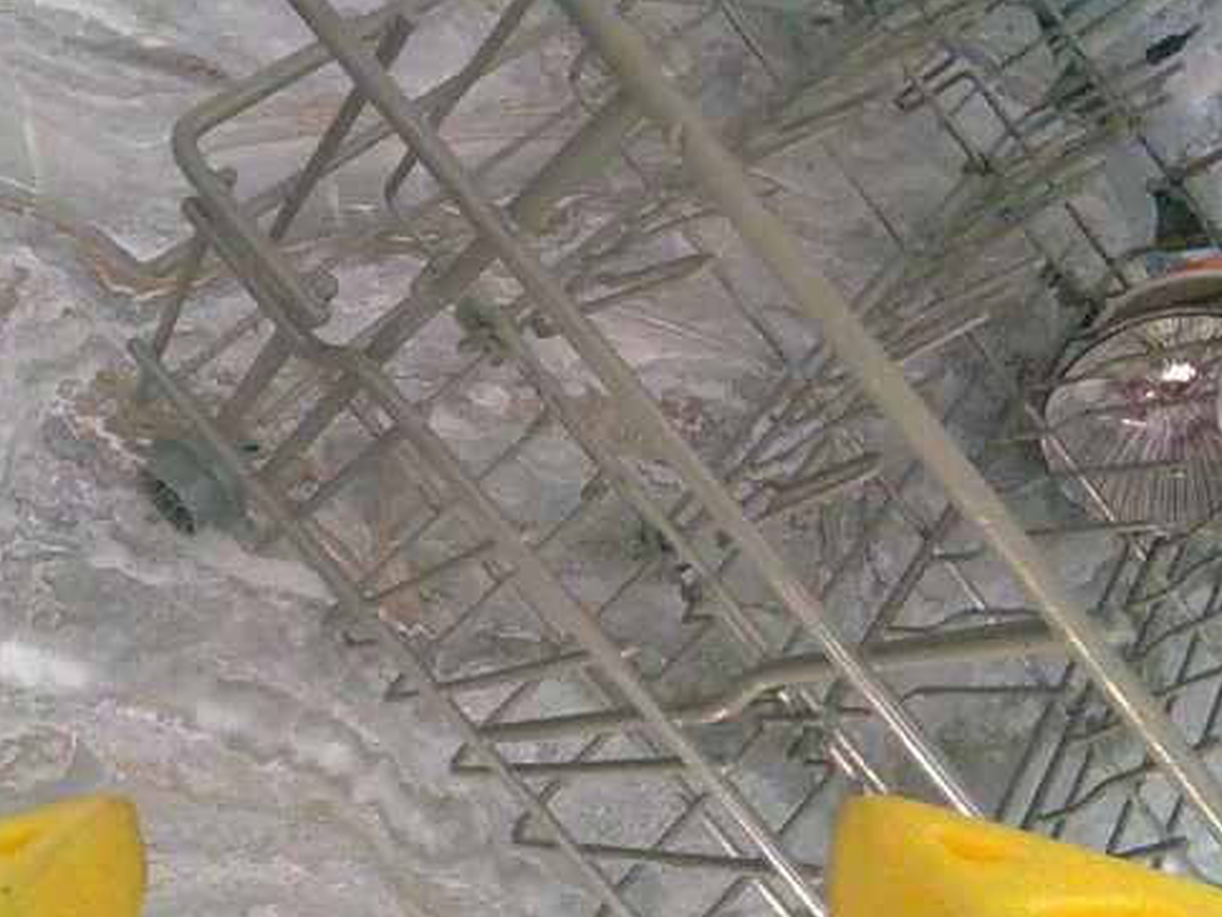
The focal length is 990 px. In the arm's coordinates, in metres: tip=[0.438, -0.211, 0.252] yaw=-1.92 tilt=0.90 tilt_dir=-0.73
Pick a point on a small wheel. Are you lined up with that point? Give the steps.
Small wheel: pixel (195, 481)
Spot straight below the gripper: (155, 856)
Gap right in the picture ≈ -0.005 m (as if seen from straight overhead; perspective puts the point's pixel right of the landing spot)
Gap up in the picture ≈ 0.102 m
Picture right, in the arm's axes = (cos(yaw), sin(yaw)) = (cos(-1.92), sin(-1.92)) = (-0.342, -0.940)
Picture up, in the arm's axes = (-sin(yaw), cos(yaw)) = (0.940, -0.342)
Move = gap right * picture right + gap up * picture up = -0.005 * (-0.342, -0.940) + 0.102 * (0.940, -0.342) = (0.098, -0.030) m
New position = tip + move = (0.438, -0.211) + (0.098, -0.030) = (0.536, -0.241) m
Length of the move = sqrt(0.098^2 + (-0.030)^2) = 0.102 m
Lined up (within 0.02 m)? 0.102 >= 0.02, so no
